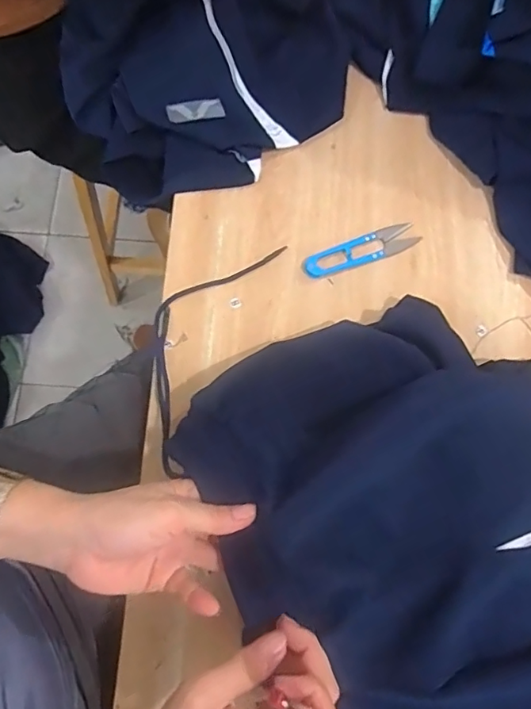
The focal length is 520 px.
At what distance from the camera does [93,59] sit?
0.532 metres

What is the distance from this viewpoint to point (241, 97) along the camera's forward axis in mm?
531

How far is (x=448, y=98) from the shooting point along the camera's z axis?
52.6cm

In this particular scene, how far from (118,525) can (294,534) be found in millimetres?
109

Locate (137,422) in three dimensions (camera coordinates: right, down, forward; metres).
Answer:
(-0.121, 0.064, 0.490)

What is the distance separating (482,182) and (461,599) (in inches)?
15.51

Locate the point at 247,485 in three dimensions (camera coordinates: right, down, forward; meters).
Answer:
(-0.012, 0.087, 0.342)

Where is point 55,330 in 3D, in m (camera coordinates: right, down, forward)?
(-0.530, -0.061, 1.306)

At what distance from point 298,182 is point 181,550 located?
0.371m

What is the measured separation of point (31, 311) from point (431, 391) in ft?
3.617

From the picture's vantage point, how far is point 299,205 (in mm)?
528

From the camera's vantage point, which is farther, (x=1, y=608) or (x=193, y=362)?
(x=193, y=362)

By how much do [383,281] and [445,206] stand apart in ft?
0.341

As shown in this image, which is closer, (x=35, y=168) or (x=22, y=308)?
(x=22, y=308)

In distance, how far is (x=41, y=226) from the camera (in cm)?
136.1

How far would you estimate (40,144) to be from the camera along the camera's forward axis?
664 mm

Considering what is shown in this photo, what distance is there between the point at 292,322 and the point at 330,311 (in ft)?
0.127

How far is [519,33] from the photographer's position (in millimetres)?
454

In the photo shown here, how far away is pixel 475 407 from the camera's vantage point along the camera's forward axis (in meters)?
0.418

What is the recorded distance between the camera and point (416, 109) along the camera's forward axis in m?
0.547

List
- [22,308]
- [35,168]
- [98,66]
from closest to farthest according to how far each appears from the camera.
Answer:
[98,66], [22,308], [35,168]

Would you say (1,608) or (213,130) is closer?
(1,608)

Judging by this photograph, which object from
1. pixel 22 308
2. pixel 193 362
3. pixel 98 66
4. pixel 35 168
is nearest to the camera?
pixel 193 362
